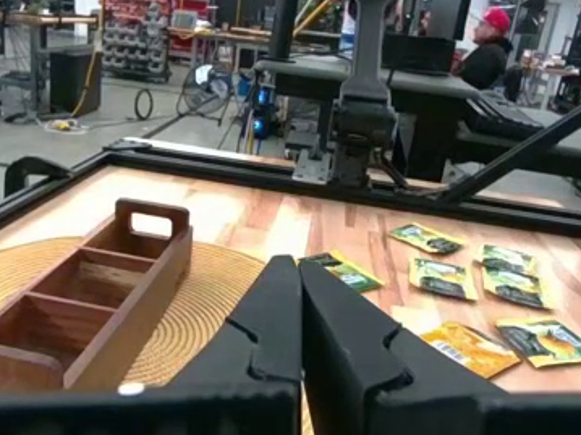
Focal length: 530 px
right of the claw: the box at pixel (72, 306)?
no
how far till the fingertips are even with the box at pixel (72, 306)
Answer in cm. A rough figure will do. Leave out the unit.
21
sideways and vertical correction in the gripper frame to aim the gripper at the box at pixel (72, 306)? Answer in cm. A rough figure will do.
13 left, 14 down
